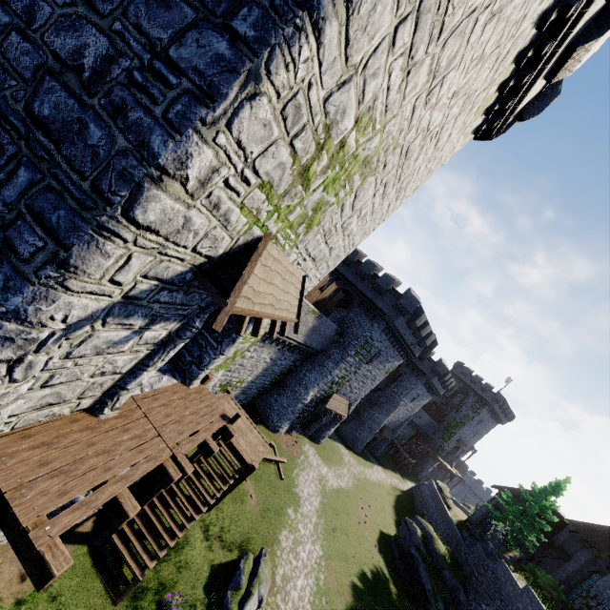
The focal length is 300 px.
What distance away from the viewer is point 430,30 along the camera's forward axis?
14.5ft

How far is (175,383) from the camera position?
910cm

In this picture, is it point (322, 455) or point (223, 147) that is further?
point (322, 455)

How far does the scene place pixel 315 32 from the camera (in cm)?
311

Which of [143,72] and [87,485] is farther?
[87,485]

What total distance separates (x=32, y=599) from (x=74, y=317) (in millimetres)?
9847

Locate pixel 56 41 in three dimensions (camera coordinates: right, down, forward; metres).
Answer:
(-2.65, -2.81, 3.26)

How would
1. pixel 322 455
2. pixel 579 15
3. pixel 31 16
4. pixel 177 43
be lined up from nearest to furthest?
pixel 177 43 → pixel 31 16 → pixel 579 15 → pixel 322 455

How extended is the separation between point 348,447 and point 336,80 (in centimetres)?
4369

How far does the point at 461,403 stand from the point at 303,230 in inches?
2672

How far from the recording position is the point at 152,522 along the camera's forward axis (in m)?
12.1

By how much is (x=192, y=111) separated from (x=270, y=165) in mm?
1351

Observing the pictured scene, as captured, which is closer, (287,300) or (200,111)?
(200,111)

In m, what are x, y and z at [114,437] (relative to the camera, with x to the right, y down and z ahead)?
(-3.81, 2.67, 6.11)

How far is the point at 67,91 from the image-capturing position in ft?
10.4

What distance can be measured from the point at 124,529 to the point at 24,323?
11.0 m

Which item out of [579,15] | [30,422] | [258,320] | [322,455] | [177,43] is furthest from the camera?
[322,455]

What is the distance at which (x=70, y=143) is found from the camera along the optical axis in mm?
3113

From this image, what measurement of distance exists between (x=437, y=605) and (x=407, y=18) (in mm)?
34928

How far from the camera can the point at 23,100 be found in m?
3.26

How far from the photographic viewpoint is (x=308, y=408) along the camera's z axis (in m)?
29.0

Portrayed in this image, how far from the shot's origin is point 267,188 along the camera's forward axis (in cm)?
457

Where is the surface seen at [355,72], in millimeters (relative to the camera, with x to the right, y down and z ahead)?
(650, -3014, 3961)
